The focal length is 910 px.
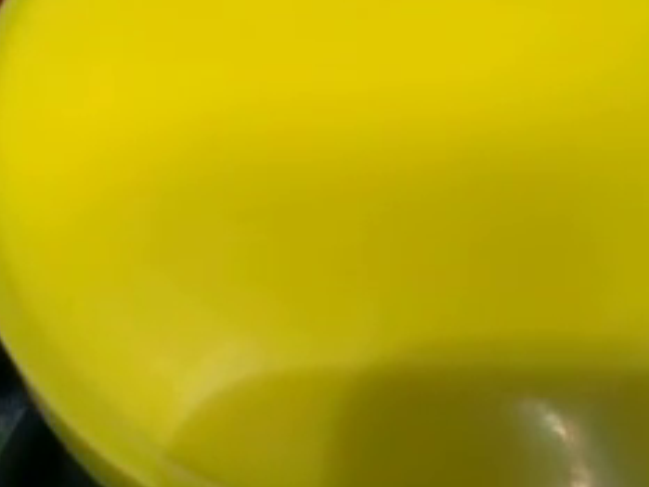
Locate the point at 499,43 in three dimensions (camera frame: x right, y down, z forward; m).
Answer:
(0.014, -0.016, 0.073)

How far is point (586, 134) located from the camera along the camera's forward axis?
72 millimetres

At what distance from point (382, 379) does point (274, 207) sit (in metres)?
0.015

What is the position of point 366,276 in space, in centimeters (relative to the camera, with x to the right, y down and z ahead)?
(0.3, 0.3, 6.7)

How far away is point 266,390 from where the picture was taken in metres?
0.063

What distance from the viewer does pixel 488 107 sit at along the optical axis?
73 millimetres

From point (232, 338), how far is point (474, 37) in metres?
0.031

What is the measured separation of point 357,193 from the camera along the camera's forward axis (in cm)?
7.0

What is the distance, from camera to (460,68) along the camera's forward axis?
0.073 metres

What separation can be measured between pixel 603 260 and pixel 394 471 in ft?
0.073

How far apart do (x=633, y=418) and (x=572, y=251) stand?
13 mm

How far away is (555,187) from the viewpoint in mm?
70

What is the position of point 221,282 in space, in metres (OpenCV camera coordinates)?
(-0.007, 0.003, 0.066)

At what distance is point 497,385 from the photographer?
0.207 feet

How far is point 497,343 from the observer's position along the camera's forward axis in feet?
0.212

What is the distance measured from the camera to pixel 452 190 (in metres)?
0.070

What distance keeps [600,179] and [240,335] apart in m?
0.030
